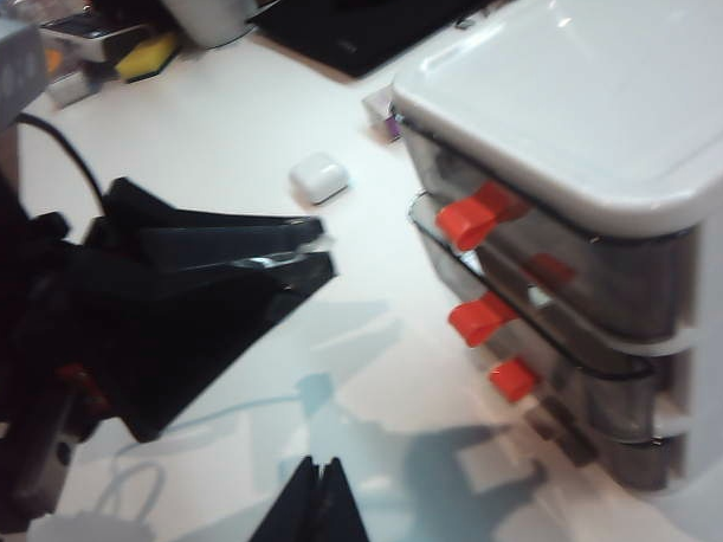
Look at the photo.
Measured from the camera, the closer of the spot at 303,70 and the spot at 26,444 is the spot at 26,444.
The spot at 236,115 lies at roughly 0.657 m from the camera.
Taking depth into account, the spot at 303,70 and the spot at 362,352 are 0.476 m apart.
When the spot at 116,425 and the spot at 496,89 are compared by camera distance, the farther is the spot at 116,425.
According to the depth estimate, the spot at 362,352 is 0.328 m from the camera.
